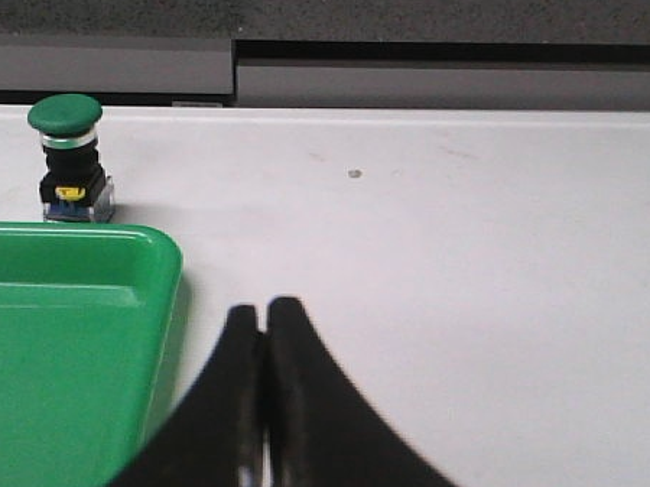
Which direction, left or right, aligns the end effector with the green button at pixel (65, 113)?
left
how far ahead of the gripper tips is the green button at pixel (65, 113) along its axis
0.26m
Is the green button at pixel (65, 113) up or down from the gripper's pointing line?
down
